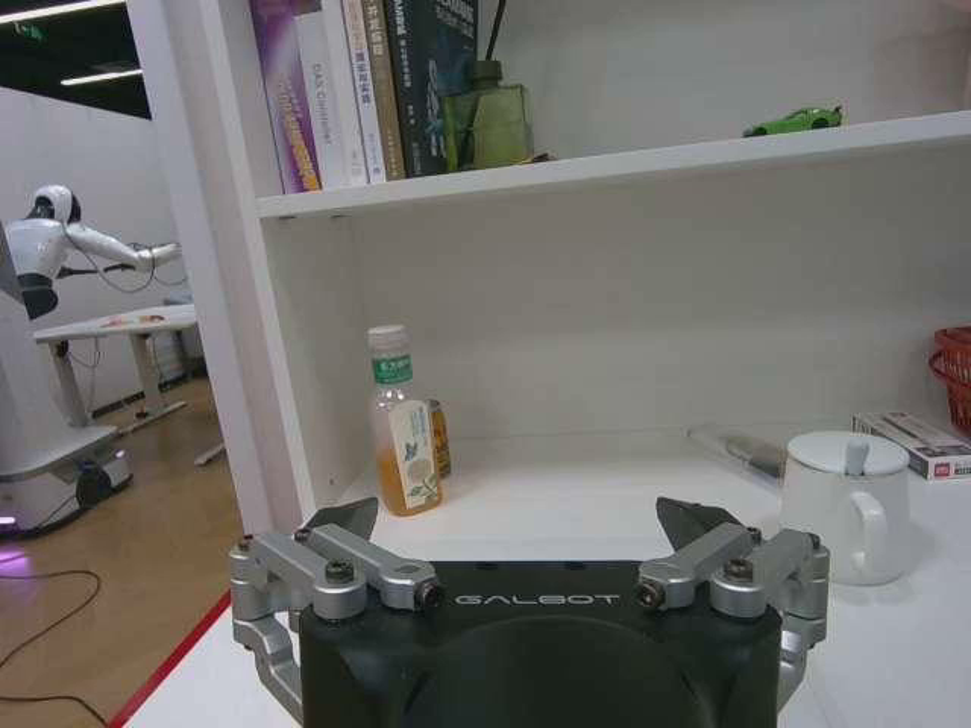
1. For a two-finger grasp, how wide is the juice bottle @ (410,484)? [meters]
About 0.060 meters across.
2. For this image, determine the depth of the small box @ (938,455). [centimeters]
Maybe 60.3 centimeters.
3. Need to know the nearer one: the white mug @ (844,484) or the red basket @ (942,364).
I'd say the white mug.
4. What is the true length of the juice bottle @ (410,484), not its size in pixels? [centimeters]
around 20.2 centimeters
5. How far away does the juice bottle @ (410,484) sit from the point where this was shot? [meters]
0.637 meters.
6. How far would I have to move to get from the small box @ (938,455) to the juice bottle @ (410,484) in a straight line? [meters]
About 0.544 meters, straight-line.
